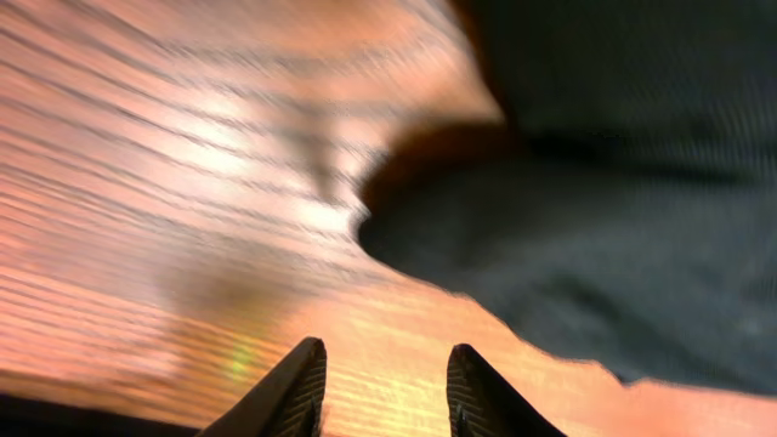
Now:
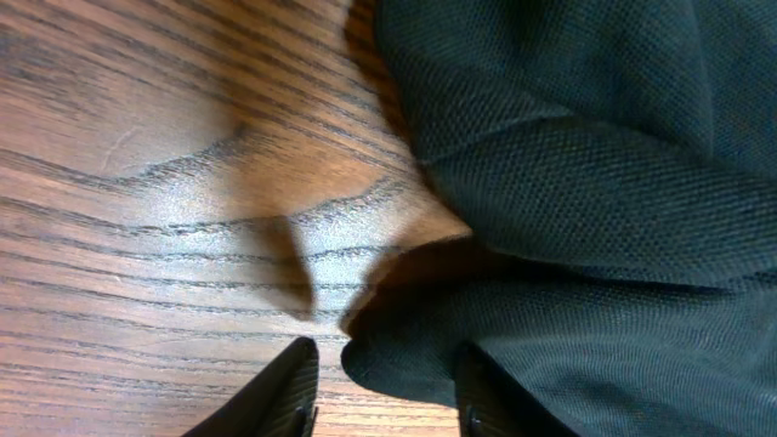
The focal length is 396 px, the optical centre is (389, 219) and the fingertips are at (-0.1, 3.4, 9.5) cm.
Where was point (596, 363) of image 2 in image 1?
[594, 265]
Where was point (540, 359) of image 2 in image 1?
[540, 259]
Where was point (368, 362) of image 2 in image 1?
[388, 242]
